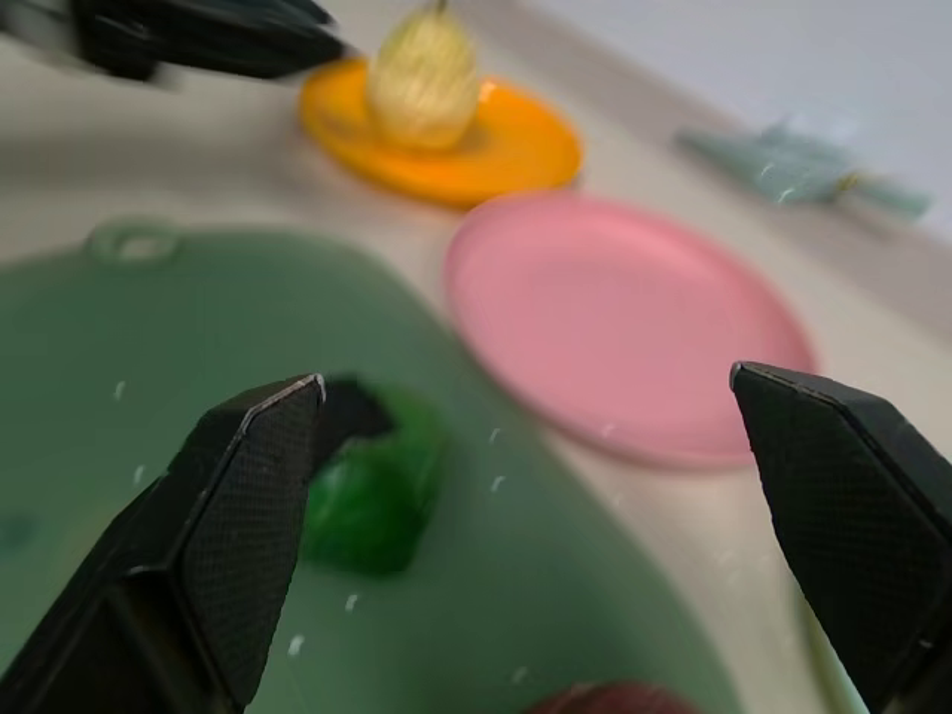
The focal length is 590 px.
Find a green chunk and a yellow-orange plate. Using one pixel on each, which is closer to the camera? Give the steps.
Green chunk: at (372, 499), depth ≈ 16.0 cm
Yellow-orange plate: at (521, 148), depth ≈ 43.0 cm
Comparison: 16.0 < 43.0
Closer: green chunk
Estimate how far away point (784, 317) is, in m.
0.308
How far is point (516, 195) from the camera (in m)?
0.352
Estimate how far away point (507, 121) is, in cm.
45.3
